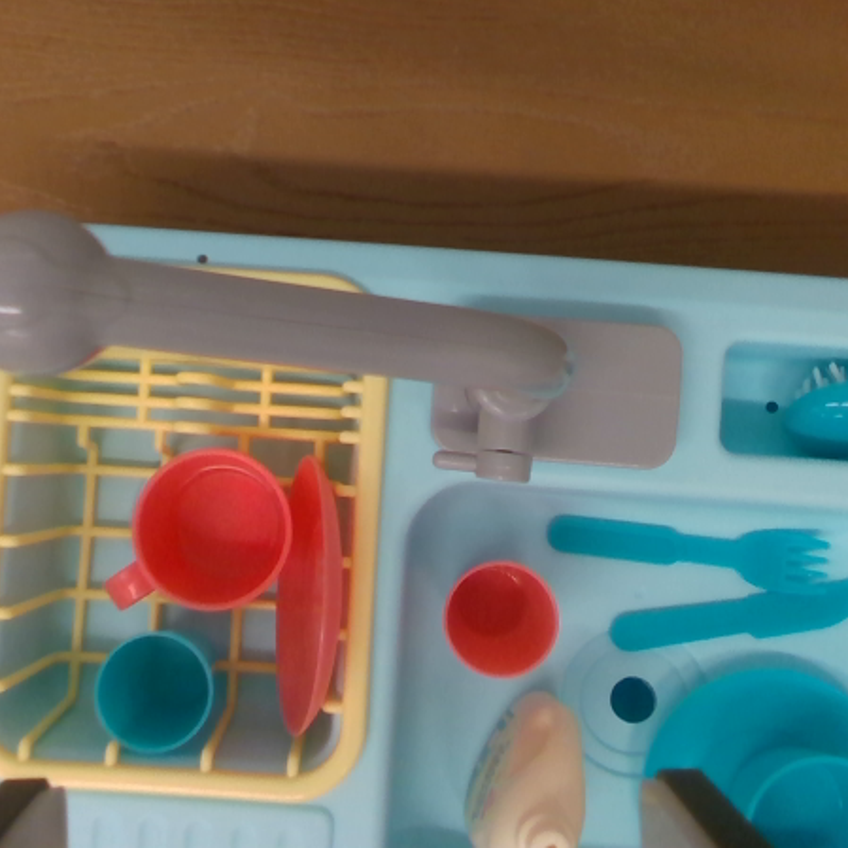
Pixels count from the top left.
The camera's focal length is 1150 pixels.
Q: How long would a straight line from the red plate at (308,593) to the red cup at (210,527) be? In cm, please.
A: About 6.9 cm
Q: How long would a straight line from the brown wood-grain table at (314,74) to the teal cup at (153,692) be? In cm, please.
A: About 27.6 cm
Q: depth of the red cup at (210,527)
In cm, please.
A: About 45.8 cm
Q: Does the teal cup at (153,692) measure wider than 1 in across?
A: Yes
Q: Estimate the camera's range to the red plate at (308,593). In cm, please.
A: About 40.6 cm
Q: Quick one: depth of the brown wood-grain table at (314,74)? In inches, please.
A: About 20.5 in
